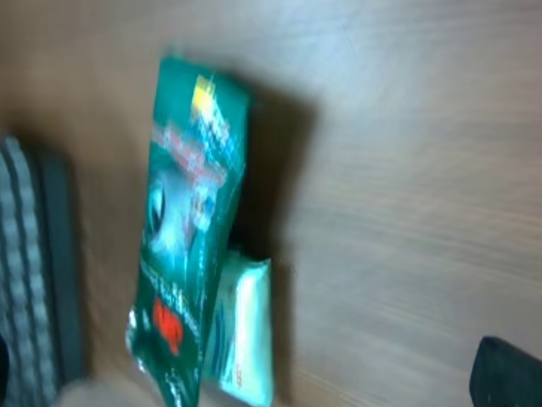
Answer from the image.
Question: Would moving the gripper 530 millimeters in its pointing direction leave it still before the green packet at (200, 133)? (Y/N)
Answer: N

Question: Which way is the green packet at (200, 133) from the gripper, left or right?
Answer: Left

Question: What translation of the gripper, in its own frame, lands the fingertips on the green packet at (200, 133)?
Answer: 29 millimeters left, 37 millimeters down, 244 millimeters forward

